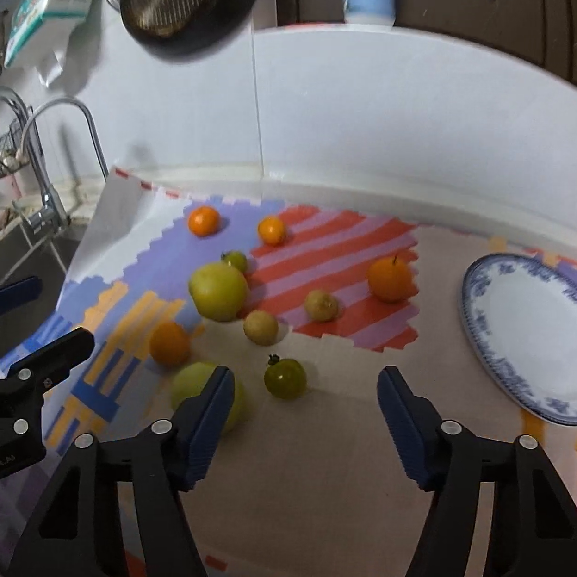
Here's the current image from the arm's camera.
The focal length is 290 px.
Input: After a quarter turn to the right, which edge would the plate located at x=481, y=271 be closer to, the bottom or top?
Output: Bottom.
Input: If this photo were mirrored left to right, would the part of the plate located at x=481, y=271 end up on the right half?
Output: No.
